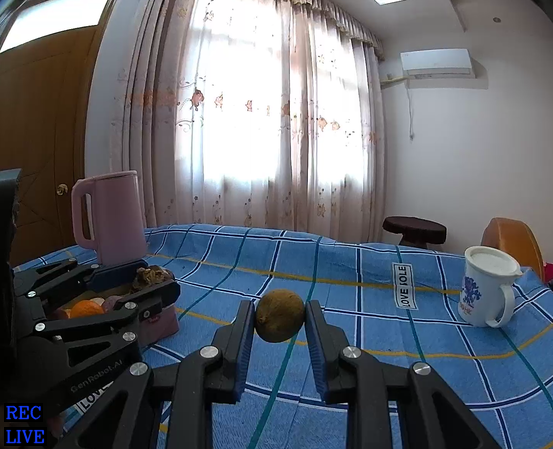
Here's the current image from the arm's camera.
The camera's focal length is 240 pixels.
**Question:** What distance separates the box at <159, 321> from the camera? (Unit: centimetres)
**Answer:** 23.3 centimetres

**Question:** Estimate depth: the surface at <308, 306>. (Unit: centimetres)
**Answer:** 10.7 centimetres

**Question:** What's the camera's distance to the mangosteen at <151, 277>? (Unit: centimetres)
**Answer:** 15.6 centimetres

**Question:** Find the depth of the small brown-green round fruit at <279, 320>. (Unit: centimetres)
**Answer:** 10.5 centimetres

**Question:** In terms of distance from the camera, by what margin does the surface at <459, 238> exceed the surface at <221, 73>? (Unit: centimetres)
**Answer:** 65.9 centimetres

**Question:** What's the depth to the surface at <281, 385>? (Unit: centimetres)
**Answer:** 17.9 centimetres

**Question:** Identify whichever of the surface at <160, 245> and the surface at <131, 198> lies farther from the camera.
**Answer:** the surface at <160, 245>

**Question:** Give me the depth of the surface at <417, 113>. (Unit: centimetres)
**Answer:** 197.0 centimetres

